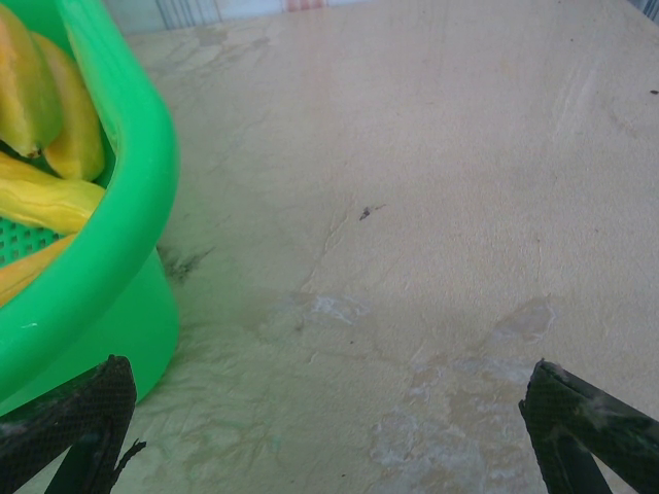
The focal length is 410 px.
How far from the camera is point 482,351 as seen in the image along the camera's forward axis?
0.511 feet

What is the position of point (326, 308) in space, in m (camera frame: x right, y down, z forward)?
(0.000, 0.028, 0.175)

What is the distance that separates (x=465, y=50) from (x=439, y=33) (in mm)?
35

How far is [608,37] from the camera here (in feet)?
0.925

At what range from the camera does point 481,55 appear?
288mm

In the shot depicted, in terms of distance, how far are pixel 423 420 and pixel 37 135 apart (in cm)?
21.7

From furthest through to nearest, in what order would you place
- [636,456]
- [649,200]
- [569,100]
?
[569,100], [649,200], [636,456]

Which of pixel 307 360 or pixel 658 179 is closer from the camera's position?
pixel 307 360

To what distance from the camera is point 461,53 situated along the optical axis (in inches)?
11.55

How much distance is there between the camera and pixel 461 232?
19.2 cm

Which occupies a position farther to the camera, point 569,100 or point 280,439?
point 569,100

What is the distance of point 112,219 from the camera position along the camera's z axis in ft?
0.277

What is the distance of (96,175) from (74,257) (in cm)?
17.5

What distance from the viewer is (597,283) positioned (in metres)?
0.168

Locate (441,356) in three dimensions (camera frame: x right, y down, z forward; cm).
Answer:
(4.4, 4.3, 15.6)

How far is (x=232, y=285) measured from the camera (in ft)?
0.618

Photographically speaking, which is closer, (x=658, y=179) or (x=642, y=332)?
(x=642, y=332)

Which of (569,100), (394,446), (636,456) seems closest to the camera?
(636,456)

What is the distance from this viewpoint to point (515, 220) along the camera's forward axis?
19.2 cm

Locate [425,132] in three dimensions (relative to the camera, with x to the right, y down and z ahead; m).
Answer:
(0.059, -0.067, 0.241)

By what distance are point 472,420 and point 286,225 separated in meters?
0.120

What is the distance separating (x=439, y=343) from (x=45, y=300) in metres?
0.132

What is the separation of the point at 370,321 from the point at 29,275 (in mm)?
137
